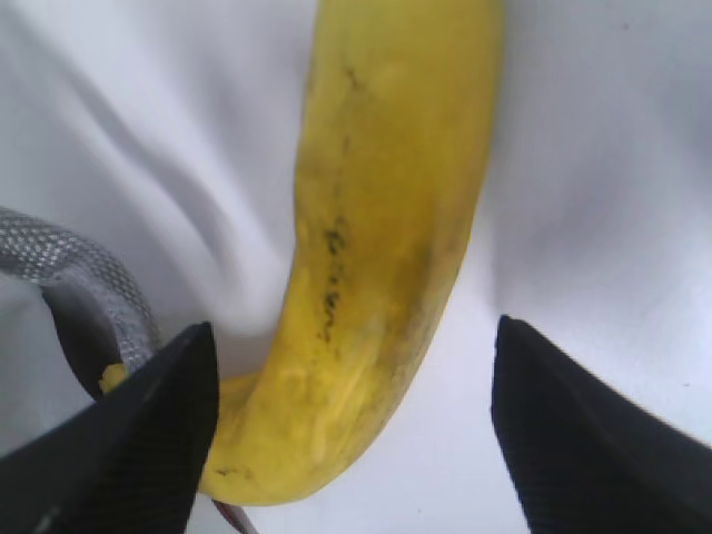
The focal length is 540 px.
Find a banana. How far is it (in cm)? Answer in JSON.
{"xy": [384, 223], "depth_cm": 10.4}
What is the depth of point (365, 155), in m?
0.102
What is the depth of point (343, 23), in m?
0.099
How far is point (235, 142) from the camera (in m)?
0.153
